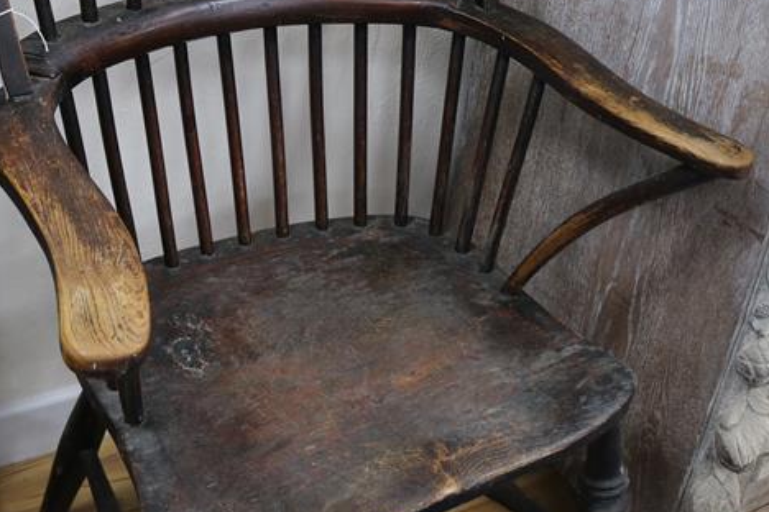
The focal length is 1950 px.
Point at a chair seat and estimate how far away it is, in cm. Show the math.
Position in the image: (342, 393)
Opposite edges: (120, 447), (608, 353)
Size in pixels = √((608 - 120)² + (447 - 353)²) = 497 px
Physical size ≈ 43.2 cm
Depth = focal length · physical size / size in pixels = 1950 · 43.2 / 497 = 169.5 cm
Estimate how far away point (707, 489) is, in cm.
194.9
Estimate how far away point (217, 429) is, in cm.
164.7
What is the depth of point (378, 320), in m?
1.784
